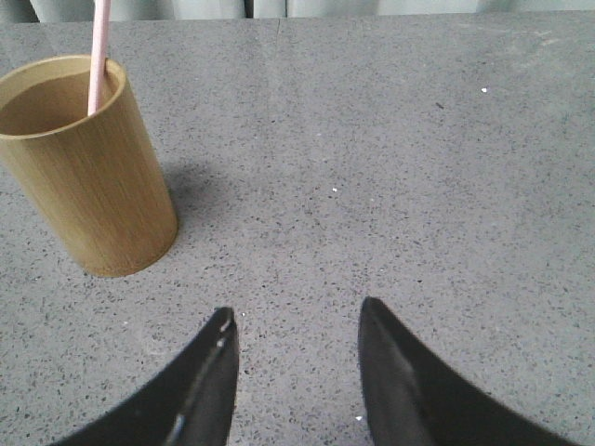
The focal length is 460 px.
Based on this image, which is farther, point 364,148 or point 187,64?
point 187,64

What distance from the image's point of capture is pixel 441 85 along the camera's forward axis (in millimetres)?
470

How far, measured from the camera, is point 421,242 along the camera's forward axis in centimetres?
33.8

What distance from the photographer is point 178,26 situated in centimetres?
57.5

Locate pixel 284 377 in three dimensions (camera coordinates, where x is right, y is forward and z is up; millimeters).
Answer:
(-6, 275, -99)

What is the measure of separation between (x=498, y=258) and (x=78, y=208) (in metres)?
0.278

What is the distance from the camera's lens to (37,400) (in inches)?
10.68

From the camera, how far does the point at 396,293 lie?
1.016 feet

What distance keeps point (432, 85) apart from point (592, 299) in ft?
0.847

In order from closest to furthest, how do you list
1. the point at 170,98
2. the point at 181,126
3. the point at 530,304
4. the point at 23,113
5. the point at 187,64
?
the point at 23,113, the point at 530,304, the point at 181,126, the point at 170,98, the point at 187,64

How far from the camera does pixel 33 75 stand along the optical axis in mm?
279

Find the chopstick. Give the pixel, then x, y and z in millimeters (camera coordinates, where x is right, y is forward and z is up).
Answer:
(99, 51), at (-115, 272, 95)

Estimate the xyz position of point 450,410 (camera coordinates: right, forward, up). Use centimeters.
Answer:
(2.3, 6.7, -2.9)

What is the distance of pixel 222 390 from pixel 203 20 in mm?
575

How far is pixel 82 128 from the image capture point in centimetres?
23.7

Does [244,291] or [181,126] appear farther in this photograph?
[181,126]

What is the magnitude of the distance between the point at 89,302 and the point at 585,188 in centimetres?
38.3

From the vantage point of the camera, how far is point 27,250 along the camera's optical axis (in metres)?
0.347

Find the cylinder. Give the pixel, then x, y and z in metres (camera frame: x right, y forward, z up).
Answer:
(85, 167), at (-0.113, 0.250, 0.024)
